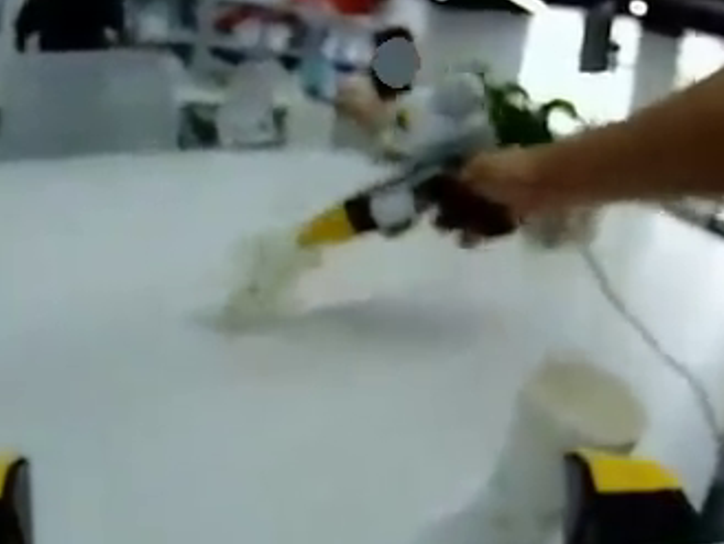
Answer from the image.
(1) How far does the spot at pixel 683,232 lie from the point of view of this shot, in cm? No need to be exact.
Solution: 143 cm
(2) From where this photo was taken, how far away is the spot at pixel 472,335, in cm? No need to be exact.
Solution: 48 cm
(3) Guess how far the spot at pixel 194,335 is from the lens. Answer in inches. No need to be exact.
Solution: 15 in
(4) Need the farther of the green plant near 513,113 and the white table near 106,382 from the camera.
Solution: the green plant
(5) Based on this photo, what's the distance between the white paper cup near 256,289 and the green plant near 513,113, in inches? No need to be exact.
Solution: 24 in
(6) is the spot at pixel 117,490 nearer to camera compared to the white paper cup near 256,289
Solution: yes
